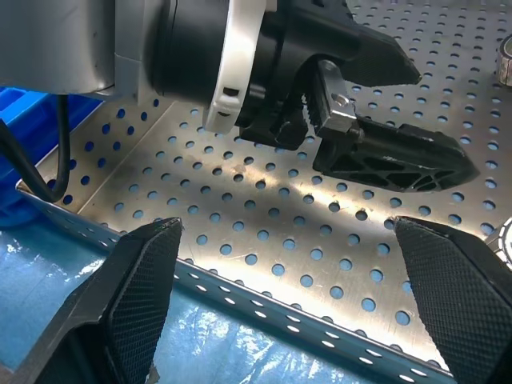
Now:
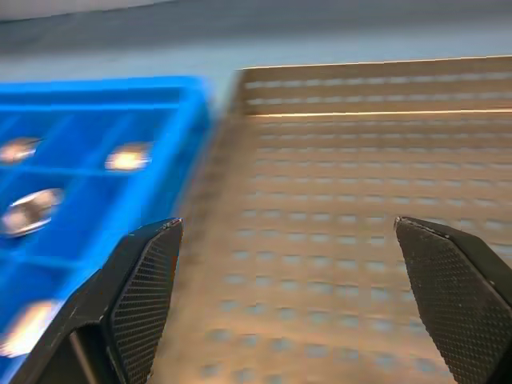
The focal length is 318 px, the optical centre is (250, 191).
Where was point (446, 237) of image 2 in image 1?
on the gripper
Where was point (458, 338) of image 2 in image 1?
on the gripper
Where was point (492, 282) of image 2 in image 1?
on the gripper
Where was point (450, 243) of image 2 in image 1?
on the gripper
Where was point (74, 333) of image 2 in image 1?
on the gripper
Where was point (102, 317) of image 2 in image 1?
on the gripper
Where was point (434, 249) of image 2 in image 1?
on the gripper
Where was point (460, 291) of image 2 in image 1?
on the gripper
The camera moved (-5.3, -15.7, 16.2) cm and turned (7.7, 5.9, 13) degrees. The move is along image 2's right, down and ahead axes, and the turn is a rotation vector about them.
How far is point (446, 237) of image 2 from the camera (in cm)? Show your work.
In image 1: it moves with the camera, so can't triangulate
Depth: about 7.7 cm
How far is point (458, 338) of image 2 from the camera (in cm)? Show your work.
In image 1: it moves with the camera, so can't triangulate
Depth: about 7.2 cm
